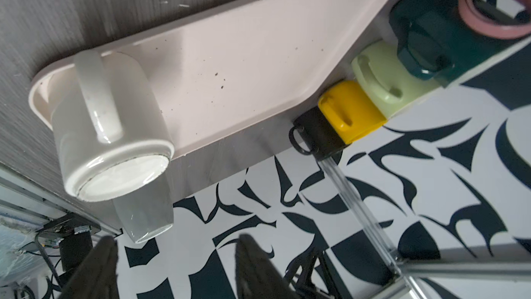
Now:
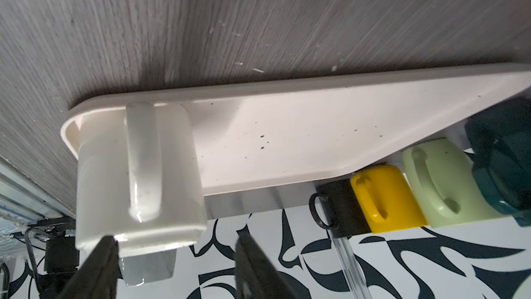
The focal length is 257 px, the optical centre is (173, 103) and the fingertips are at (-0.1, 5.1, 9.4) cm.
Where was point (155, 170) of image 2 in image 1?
[105, 93]
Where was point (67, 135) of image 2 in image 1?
[36, 106]
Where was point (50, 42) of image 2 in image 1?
out of view
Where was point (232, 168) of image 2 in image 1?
[204, 118]
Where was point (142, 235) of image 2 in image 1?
[113, 154]
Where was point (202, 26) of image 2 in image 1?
out of view
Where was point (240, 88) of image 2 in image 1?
[173, 24]
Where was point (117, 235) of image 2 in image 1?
[91, 161]
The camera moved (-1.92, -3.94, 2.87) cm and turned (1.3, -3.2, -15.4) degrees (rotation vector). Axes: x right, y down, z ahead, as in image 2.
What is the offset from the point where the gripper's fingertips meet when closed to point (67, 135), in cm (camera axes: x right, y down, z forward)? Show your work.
Same point in image 1: (36, 106)
Lens distortion: small
Without the rotation = (36, 106) rotated by (-1.3, 3.2, 15.4) degrees = (57, 78)
Parallax in y = 78 - 135 = -57 px
Pixels from centre = 78 - 103 = -25 px
Depth = (focal length × move down - pixels from centre × move ahead) / parallax = (257 × (-3.94) - (-25) × 2.87) / (-57) = (-1012.58 - (-71.75)) / (-57) = -940.83 / (-57) = 16.5 cm
Right of the camera ≈ -6.9 cm
Down from the camera ≈ 1.9 cm
Offset = (right, down, depth) - fingertips = (-6.9, 1.9, 16.5) - (-0.1, 5.1, 9.4) = (-6.8, -3.2, 7.1) cm
Would closing now pinch that exact spot? no
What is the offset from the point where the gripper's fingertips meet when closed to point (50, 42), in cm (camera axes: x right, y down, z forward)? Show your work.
Same point in image 1: out of view, so can't triangulate
Depth by eye ≈ 12.4 cm
Right of the camera ≈ -6.0 cm
Down from the camera ≈ -2.8 cm
Offset = (right, down, depth) - fingertips = (-6.0, -2.8, 12.4) - (-0.1, 5.1, 9.4) = (-5.9, -7.9, 3.0) cm
Would closing now pinch that exact spot? no
